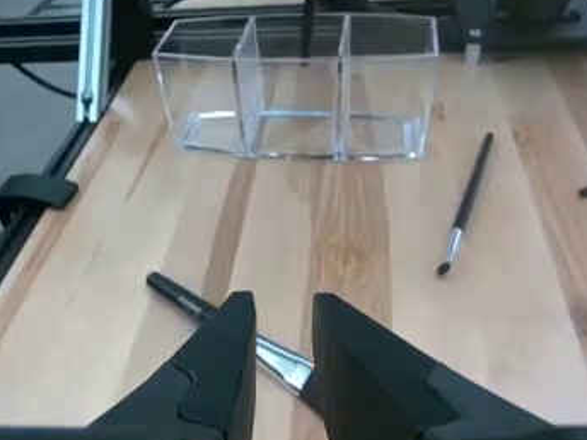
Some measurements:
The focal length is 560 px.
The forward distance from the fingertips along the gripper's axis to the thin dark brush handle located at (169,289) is 0.180 meters.
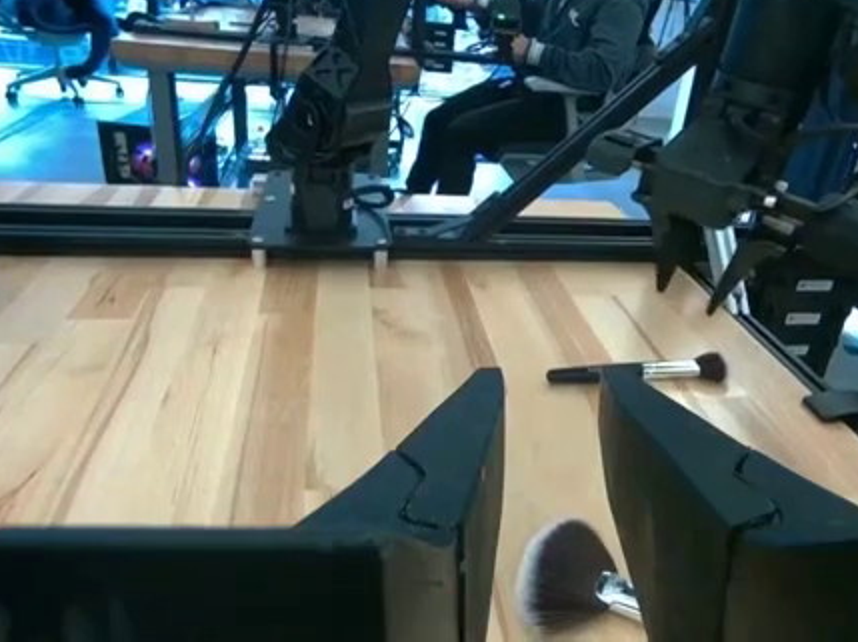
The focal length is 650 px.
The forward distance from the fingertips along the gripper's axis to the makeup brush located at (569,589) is 0.136 meters.
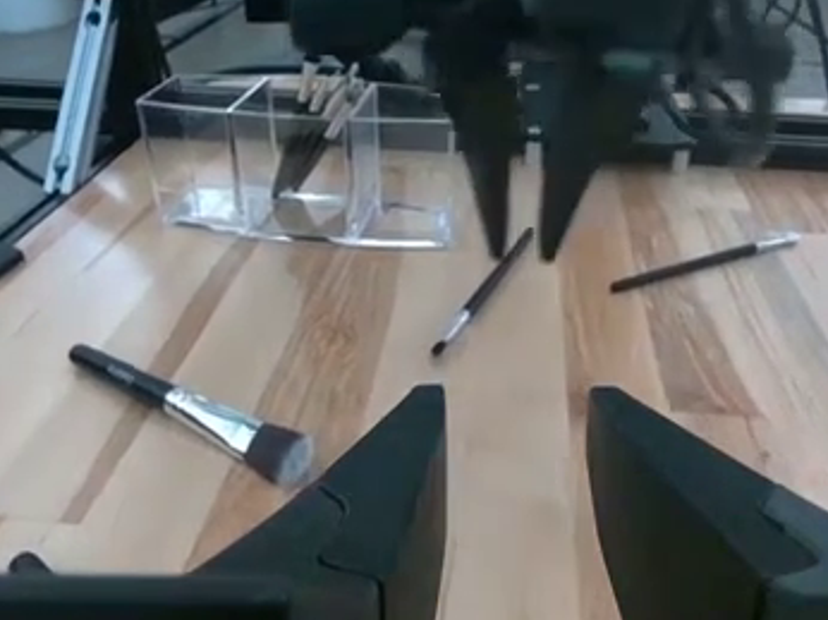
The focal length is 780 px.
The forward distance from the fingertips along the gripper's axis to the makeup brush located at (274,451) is 0.158 meters.
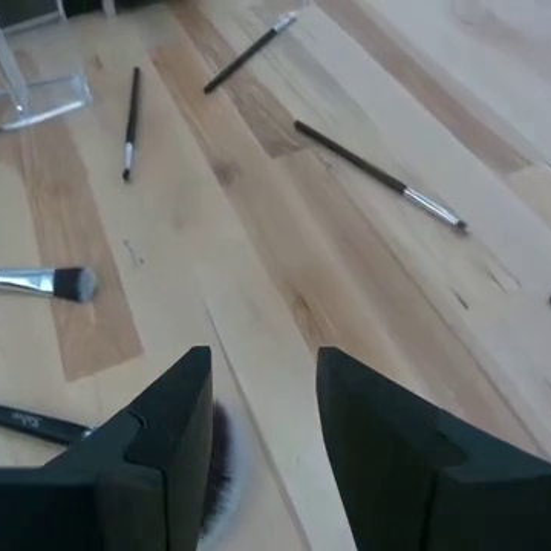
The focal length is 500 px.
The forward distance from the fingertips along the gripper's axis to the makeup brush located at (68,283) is 0.188 meters.
